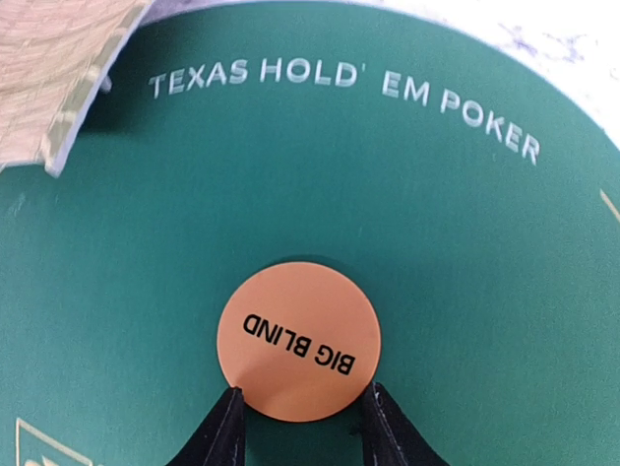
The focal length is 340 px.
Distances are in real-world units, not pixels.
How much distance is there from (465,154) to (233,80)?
0.094m

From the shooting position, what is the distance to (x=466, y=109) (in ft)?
0.395

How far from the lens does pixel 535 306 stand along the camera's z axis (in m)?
0.102

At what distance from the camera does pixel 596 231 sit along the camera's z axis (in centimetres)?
10.8

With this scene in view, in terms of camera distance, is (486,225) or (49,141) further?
(486,225)

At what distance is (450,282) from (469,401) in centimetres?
4.1

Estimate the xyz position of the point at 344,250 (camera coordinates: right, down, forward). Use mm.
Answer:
(11, 6, 107)

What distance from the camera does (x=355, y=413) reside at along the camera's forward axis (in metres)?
0.095

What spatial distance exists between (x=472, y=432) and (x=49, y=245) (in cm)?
17.1

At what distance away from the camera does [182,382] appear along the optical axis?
0.316 feet

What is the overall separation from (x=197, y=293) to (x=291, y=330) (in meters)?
0.033

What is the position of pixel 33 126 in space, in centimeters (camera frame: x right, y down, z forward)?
(-10.0, -3.8, 9.0)

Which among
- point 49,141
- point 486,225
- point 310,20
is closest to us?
point 49,141

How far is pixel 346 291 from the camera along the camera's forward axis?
9.7cm

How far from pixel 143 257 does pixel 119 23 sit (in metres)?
0.089

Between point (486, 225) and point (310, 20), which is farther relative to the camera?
point (310, 20)

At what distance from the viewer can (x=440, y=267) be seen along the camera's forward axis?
105 mm

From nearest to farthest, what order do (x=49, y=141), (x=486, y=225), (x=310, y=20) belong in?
(x=49, y=141) < (x=486, y=225) < (x=310, y=20)

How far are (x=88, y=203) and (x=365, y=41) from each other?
0.131m

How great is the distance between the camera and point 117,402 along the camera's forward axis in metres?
0.094

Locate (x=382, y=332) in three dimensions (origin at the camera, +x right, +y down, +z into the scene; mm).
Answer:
(22, 31, 100)

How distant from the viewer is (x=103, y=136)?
118 millimetres

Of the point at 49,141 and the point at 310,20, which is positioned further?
the point at 310,20
